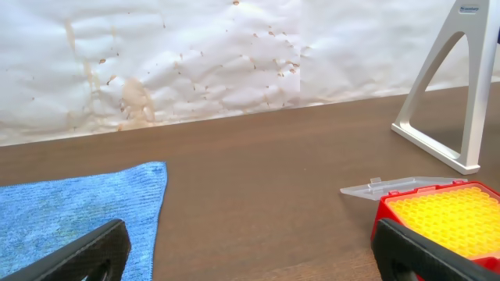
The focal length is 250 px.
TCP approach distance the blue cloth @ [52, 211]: 7.3 inches
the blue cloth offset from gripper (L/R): 11.2 inches left
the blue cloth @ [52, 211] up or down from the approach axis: down
